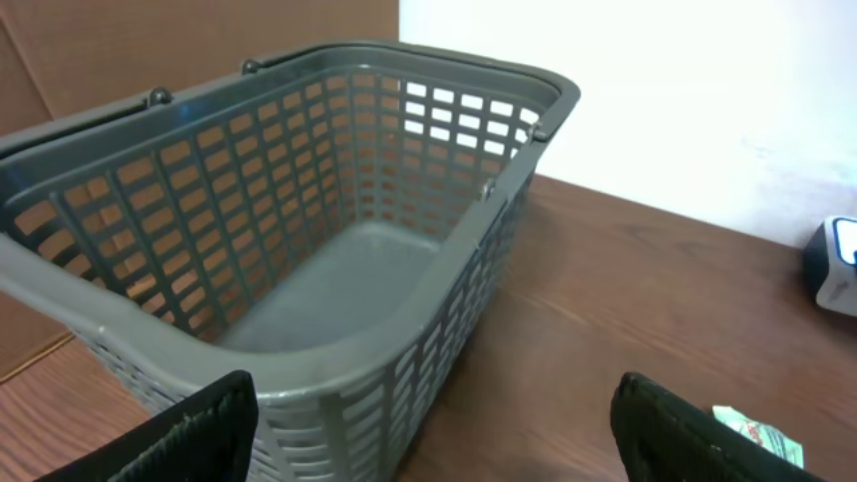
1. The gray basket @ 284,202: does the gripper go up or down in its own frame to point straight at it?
down
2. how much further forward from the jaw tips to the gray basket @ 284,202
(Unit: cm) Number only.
39.8
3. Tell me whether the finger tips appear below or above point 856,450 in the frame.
above
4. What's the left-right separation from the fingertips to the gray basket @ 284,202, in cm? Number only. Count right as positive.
-17.0
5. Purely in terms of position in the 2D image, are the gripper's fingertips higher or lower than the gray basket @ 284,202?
lower
